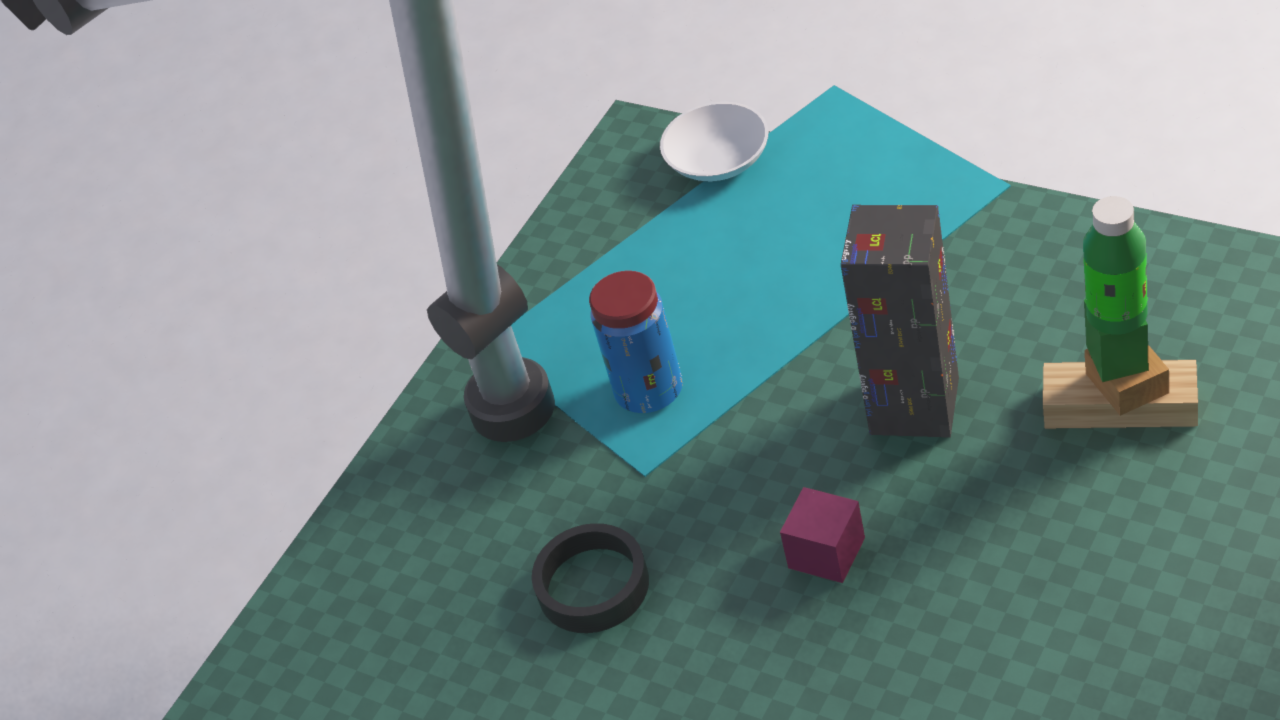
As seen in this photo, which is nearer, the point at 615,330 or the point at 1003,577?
the point at 1003,577

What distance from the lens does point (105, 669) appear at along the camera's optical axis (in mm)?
2570

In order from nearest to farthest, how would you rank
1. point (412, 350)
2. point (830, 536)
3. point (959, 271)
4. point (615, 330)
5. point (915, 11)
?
1. point (830, 536)
2. point (615, 330)
3. point (959, 271)
4. point (412, 350)
5. point (915, 11)

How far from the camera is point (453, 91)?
153.0 centimetres

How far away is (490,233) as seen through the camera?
5.542 feet

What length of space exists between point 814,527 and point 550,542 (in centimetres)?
22.4

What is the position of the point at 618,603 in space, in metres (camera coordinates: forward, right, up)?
(1.679, -0.017, -0.194)

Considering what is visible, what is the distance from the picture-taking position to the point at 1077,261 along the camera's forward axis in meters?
1.868

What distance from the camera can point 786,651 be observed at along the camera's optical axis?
1.647 meters

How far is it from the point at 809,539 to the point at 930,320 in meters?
0.197

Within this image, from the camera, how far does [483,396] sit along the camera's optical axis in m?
1.837

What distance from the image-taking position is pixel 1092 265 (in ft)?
5.273

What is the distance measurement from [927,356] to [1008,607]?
0.210 m

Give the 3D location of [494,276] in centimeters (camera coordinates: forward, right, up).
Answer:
(172.4, -11.9, 6.8)

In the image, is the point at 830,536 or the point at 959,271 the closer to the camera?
the point at 830,536

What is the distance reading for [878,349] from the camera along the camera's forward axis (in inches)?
66.73

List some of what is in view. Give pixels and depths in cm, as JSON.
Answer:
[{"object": "box", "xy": [901, 319], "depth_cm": 166.3}]

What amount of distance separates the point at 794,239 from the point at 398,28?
22.77 inches
